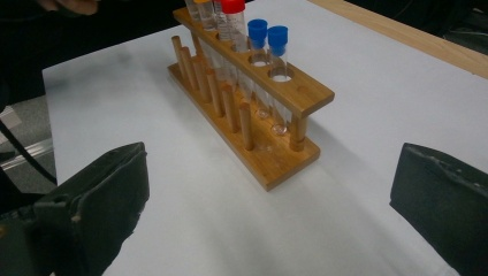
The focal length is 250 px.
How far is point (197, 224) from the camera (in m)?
0.221
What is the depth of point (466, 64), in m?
0.372
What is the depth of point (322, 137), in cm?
27.6
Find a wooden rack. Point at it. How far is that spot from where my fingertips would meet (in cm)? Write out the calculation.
Where the fingertips would meet: pixel (263, 152), depth ~ 11.2 cm
Wooden rack: pixel (275, 155), depth ~ 24.6 cm
Ahead = object depth - fingertip depth = 24.6 - 11.2 = 13.4 cm
Right of the fingertips ~ 2.3 cm
Down from the fingertips ~ 1.1 cm
Total distance = sqrt(ahead**2 + right**2 + down**2) = sqrt(13.4**2 + 2.3**2 + 1.1**2) = 13.6 cm
